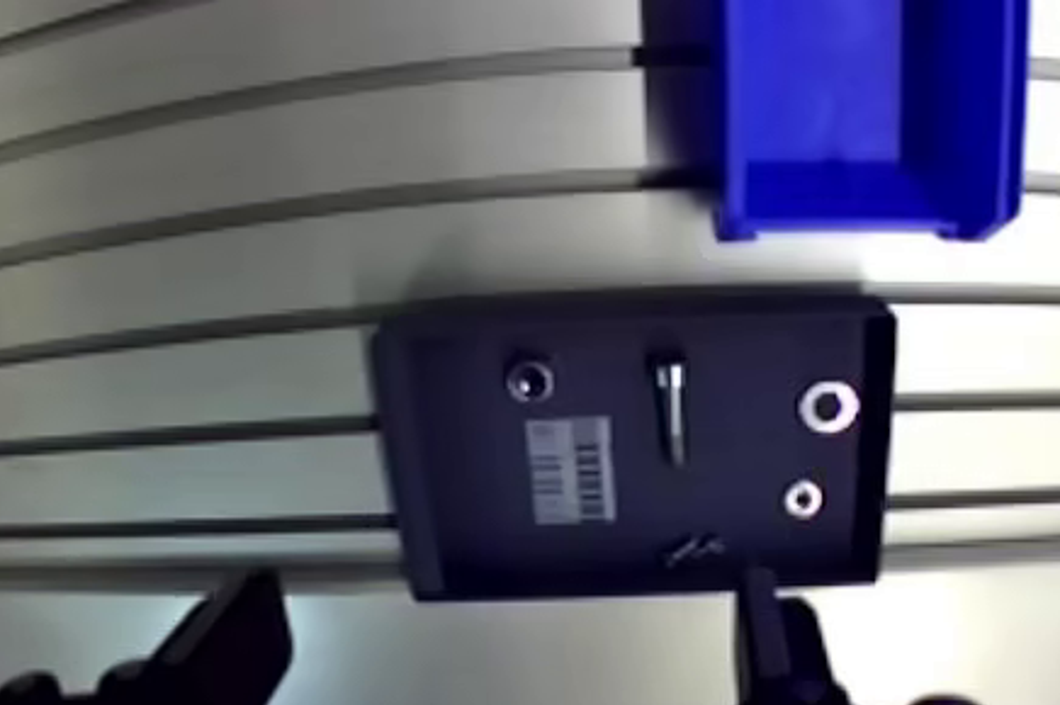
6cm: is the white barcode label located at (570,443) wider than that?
No.
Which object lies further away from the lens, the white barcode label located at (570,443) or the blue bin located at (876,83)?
The white barcode label.
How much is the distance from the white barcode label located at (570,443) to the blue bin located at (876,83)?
Roughly 19.8cm.
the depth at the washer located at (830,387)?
Roughly 39.0cm.
